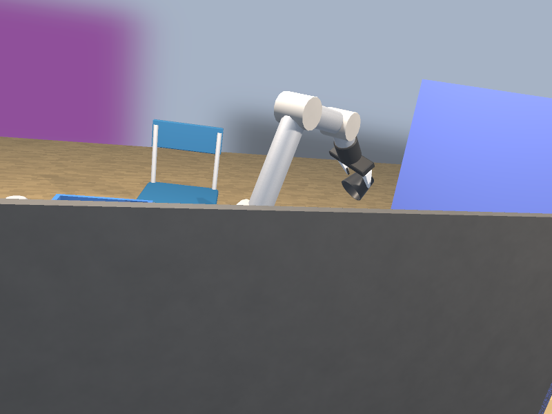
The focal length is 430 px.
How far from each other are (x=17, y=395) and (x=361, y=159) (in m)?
1.049

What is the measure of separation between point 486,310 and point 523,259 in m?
0.123

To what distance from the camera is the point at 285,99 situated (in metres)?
1.052

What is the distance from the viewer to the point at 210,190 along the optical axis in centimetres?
270.6

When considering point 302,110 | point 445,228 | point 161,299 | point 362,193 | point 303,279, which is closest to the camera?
point 161,299

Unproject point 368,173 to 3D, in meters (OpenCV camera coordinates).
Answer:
(0.288, -0.104, 1.341)

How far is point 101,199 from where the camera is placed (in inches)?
48.16

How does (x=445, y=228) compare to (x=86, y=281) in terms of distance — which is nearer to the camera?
(x=86, y=281)

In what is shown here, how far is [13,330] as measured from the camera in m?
0.580

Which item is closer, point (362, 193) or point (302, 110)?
point (302, 110)

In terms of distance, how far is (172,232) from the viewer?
601 millimetres

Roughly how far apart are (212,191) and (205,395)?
2.039 meters

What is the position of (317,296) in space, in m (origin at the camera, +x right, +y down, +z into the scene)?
(0.070, 0.149, 0.721)

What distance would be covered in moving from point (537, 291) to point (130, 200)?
1038 mm

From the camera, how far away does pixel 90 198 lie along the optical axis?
3.991ft

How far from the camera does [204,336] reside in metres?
0.679

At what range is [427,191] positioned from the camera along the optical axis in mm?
1471

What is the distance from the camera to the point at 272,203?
106.0 centimetres

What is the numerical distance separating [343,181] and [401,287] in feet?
2.362

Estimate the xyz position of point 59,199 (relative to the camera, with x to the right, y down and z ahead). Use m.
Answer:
(-0.598, -0.022, 1.195)

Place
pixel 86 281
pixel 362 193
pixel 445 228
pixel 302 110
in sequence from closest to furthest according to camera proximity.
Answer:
pixel 86 281 < pixel 445 228 < pixel 302 110 < pixel 362 193

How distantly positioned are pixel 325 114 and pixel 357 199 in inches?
17.51

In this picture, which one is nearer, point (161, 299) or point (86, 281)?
point (86, 281)
